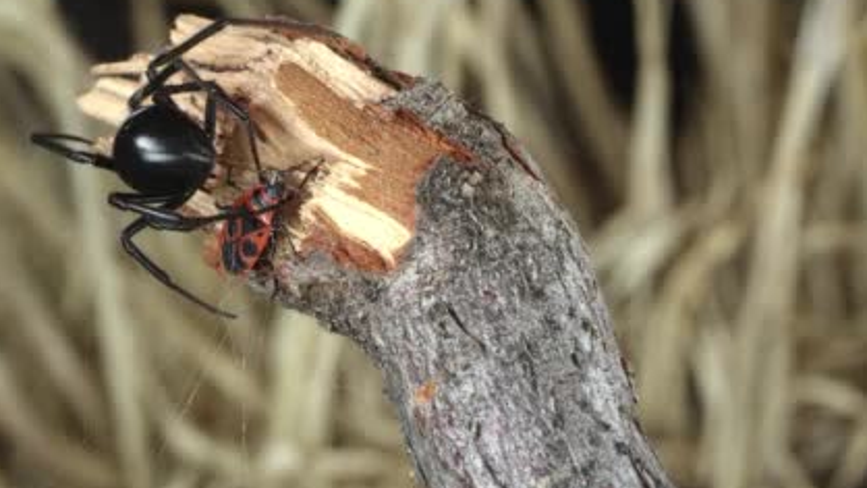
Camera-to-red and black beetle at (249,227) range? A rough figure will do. 198 millimetres
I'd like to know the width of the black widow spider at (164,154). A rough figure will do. 24 millimetres
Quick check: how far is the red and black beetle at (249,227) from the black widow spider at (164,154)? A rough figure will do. 18 millimetres
